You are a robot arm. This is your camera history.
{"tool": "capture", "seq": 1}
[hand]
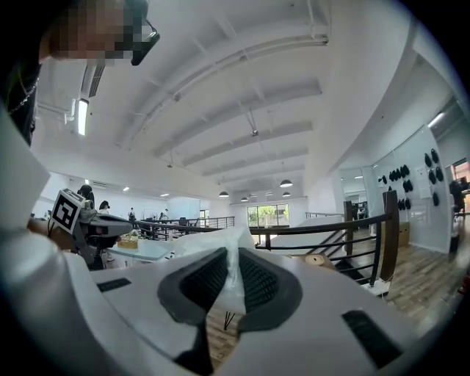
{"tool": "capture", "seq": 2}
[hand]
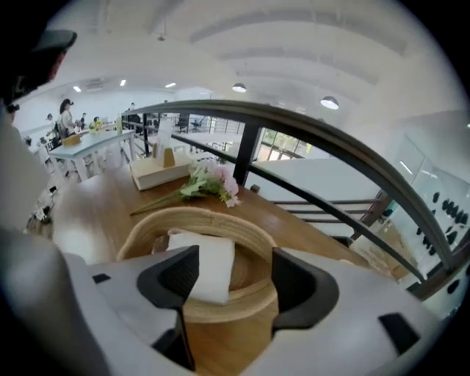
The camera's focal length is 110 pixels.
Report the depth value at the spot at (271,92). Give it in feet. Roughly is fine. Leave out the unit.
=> 14
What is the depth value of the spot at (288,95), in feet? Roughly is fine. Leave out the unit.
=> 13
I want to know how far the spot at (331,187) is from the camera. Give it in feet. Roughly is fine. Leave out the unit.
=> 4
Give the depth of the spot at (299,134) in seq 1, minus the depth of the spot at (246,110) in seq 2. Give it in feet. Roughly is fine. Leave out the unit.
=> 10
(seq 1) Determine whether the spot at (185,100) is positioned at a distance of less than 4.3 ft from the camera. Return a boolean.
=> False
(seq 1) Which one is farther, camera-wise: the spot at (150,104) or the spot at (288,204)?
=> spot at (288,204)
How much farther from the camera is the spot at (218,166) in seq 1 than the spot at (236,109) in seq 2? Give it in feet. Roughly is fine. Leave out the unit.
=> 17
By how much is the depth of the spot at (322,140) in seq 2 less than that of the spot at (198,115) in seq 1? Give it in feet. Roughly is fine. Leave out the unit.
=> 7
